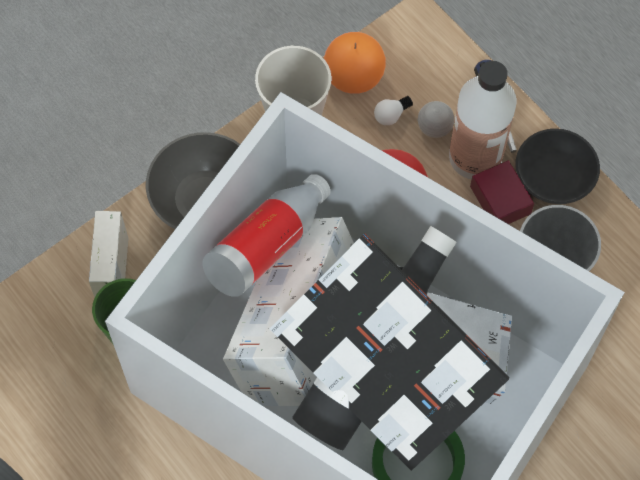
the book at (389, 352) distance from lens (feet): 4.7
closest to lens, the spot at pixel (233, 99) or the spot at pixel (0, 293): spot at pixel (0, 293)
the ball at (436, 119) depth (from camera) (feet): 5.7
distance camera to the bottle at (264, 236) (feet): 5.0
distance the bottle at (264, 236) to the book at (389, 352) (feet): 0.6
